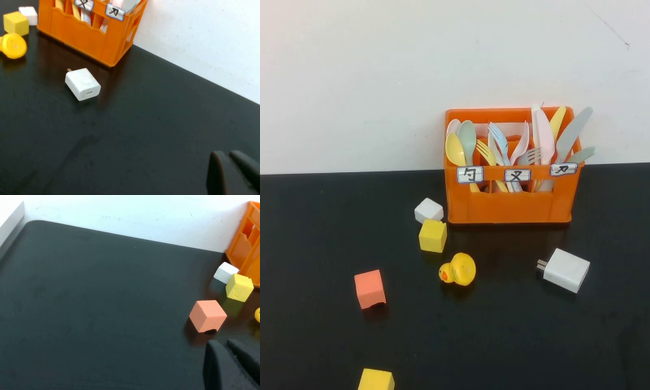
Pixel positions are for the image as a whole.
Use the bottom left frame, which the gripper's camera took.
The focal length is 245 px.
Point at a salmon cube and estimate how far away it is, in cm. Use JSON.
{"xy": [207, 315], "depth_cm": 38.7}
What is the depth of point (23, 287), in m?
0.408
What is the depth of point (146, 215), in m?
0.597
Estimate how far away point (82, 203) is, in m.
0.575
